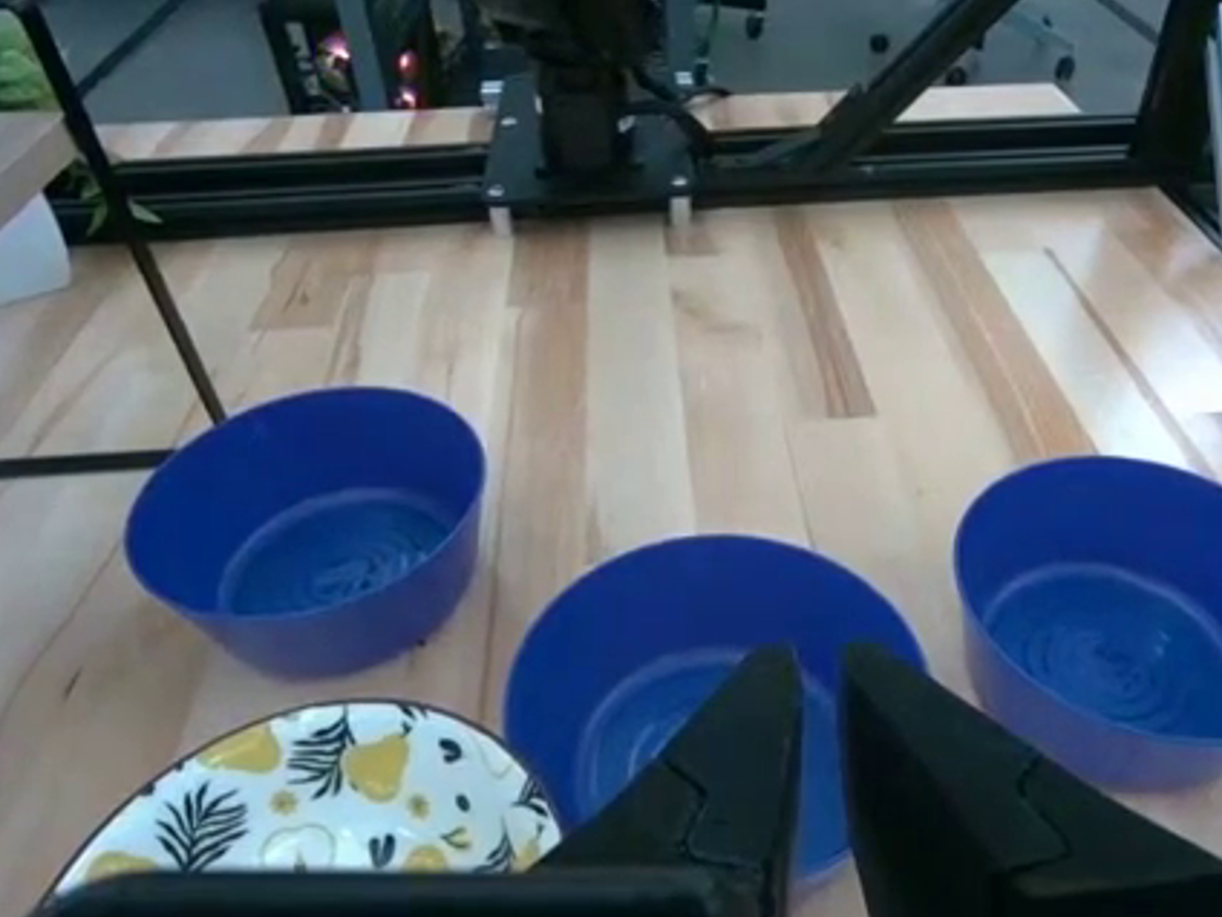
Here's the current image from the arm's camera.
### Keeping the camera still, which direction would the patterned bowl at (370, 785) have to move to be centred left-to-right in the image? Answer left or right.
right

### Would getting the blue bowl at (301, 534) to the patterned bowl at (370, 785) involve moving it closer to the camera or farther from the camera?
closer

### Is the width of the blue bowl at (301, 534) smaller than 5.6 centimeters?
no

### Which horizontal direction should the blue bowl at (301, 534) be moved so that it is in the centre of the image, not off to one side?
right

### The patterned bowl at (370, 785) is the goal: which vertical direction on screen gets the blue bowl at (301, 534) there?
down

